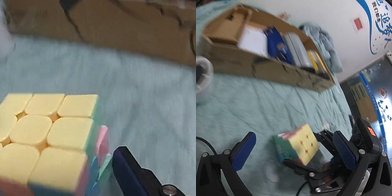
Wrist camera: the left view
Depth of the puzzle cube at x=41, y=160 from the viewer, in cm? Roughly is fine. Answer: 8 cm.
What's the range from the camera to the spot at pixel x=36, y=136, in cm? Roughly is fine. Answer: 9 cm.
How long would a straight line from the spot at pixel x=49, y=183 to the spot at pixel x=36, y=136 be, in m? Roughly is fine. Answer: 0.03 m.
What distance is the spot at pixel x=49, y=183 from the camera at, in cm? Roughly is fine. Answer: 7 cm.
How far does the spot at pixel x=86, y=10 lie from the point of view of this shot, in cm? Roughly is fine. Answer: 20 cm.
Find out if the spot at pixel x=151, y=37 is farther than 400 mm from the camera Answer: No.
